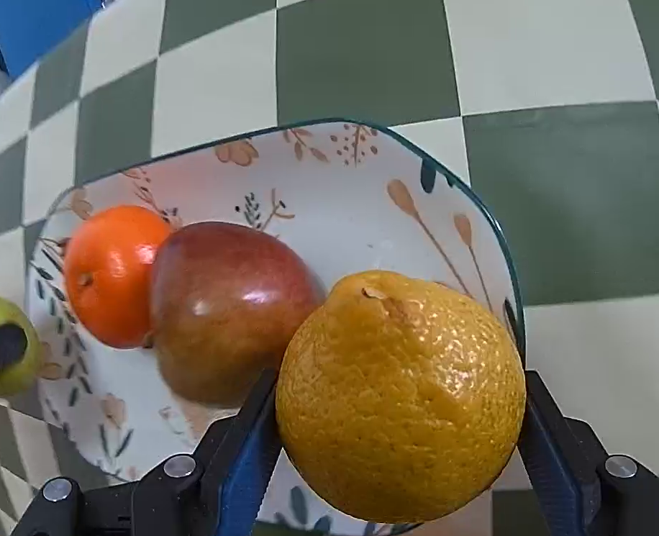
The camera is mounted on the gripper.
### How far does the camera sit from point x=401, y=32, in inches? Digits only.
6.6

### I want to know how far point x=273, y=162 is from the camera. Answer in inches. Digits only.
6.6

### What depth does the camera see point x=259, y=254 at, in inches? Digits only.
5.3

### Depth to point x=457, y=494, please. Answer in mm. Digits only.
83

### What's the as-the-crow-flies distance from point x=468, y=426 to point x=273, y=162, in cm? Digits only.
12.3

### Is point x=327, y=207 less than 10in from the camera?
yep

